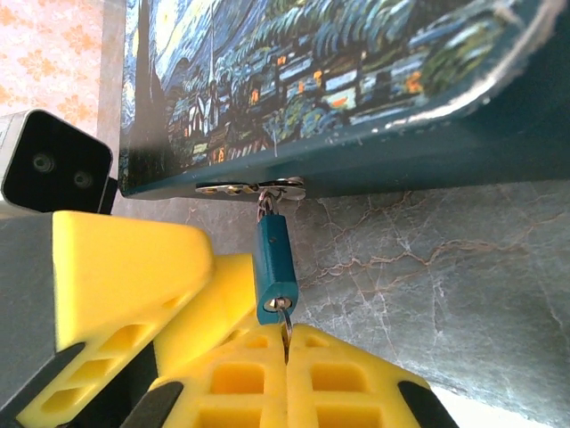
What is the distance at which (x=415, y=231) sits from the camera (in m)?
0.124

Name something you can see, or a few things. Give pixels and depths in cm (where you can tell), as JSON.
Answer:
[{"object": "small metal hasp", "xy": [254, 188]}, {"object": "teal padlock", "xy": [273, 268], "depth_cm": 9.5}, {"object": "key", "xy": [286, 321], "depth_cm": 9.3}]

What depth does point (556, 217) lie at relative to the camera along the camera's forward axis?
0.303ft

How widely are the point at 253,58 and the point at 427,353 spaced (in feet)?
0.353

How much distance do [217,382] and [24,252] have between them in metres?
0.059

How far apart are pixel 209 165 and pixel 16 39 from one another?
763mm

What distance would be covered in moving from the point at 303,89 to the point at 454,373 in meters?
0.101

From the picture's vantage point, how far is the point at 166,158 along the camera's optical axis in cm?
11.6

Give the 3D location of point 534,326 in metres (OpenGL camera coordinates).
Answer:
(0.068, -0.032, -0.095)

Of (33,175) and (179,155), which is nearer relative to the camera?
(179,155)

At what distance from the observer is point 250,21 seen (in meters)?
0.080

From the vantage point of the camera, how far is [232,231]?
0.226 m

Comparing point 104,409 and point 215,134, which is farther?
point 104,409

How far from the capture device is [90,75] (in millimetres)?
687

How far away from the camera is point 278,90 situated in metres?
0.070

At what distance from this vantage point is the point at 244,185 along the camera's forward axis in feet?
0.330

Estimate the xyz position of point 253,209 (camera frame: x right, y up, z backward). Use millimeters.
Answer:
(-21, 1, -208)

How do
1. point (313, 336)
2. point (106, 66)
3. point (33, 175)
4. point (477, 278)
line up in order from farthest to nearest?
point (106, 66), point (33, 175), point (477, 278), point (313, 336)
